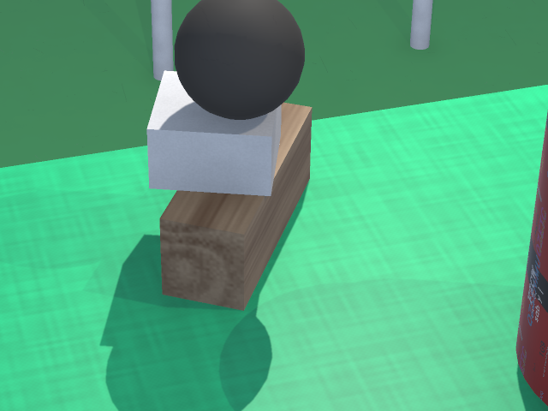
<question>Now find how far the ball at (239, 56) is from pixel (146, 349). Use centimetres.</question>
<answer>10.0 cm</answer>
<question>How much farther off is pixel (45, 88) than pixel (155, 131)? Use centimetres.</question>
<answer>162.8 cm</answer>
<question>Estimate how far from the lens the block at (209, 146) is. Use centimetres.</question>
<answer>50.9 cm</answer>
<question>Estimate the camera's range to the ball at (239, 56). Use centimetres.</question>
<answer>48.4 cm</answer>
